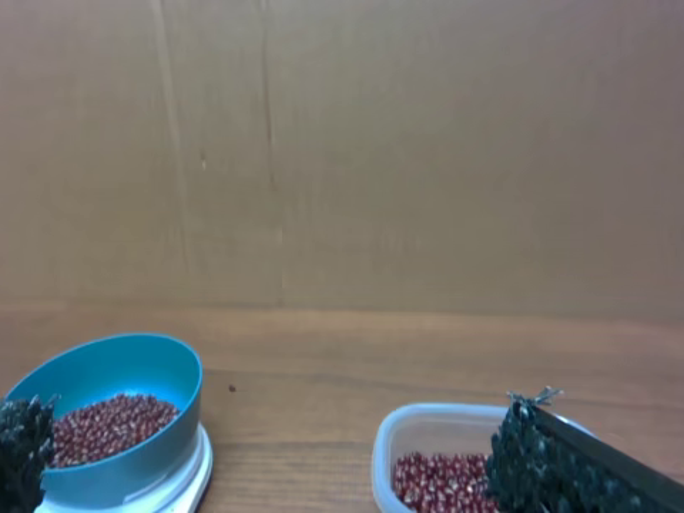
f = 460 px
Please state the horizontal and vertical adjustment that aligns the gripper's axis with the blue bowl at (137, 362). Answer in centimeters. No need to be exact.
left: 14 centimeters; down: 22 centimeters
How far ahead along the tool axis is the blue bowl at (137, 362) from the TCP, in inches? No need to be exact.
12 inches
